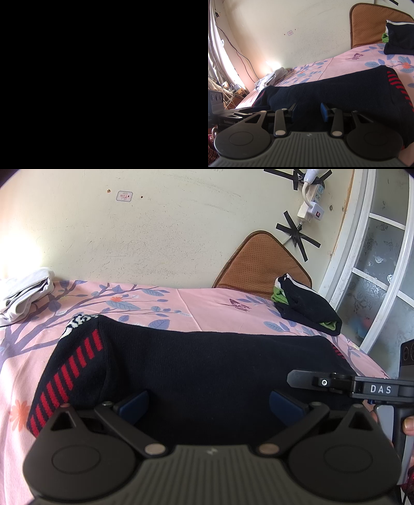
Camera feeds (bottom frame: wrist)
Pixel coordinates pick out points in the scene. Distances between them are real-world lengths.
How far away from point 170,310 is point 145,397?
239 mm

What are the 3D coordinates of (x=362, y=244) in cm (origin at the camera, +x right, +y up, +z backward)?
(61.0, 41.8, -52.0)

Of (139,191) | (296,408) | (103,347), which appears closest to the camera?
(296,408)

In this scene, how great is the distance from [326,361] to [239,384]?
0.532 ft

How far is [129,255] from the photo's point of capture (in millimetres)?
377

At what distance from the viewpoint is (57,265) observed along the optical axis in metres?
0.304

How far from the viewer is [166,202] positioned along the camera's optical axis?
0.333 m

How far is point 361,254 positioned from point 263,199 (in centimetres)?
48.7

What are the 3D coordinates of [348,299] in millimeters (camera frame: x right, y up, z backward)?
(559, 196, -631)

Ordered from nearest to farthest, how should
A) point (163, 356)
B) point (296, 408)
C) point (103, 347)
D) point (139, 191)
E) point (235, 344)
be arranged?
1. point (296, 408)
2. point (103, 347)
3. point (163, 356)
4. point (235, 344)
5. point (139, 191)

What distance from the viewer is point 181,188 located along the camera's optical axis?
1.058ft

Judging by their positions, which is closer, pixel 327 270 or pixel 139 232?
pixel 139 232

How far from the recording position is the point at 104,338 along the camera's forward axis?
0.138 m

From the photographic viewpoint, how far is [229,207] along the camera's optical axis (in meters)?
0.390

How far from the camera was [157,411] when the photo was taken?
0.137 m

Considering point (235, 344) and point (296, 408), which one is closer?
point (296, 408)

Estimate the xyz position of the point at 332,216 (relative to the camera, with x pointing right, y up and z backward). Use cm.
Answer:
(46.0, 50.1, -50.2)

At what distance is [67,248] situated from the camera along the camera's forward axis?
0.296m

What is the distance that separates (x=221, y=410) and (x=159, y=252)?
39.4 centimetres

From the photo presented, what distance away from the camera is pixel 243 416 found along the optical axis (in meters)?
0.155

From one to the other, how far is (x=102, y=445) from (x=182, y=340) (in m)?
0.139

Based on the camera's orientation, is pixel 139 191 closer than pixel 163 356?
No

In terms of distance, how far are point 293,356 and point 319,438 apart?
18.5cm
